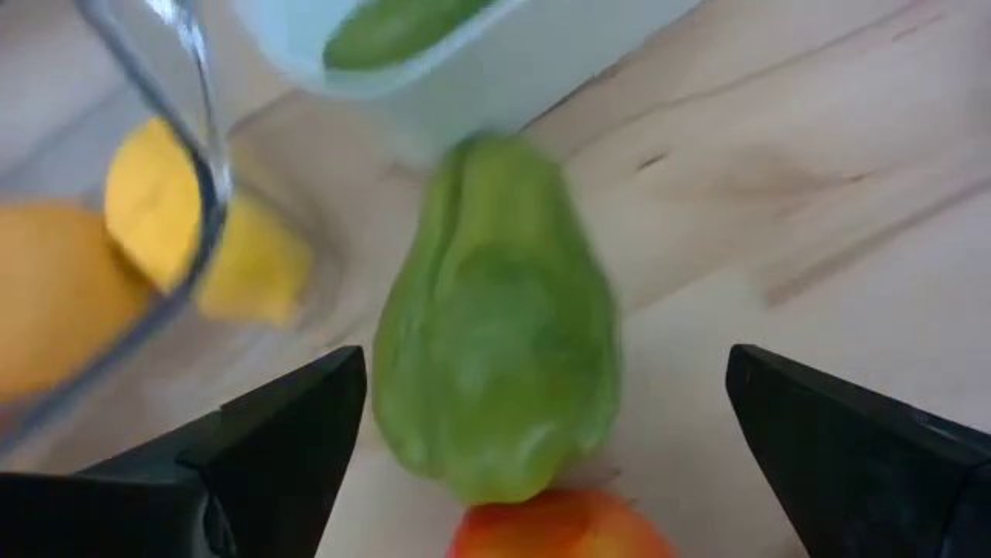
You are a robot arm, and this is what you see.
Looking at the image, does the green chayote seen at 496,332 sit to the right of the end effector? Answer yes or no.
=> no
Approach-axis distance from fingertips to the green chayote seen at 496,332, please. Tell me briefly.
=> Still 1.2cm.
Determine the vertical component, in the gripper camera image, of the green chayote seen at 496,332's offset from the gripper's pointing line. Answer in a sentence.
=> Go 0.4cm up.
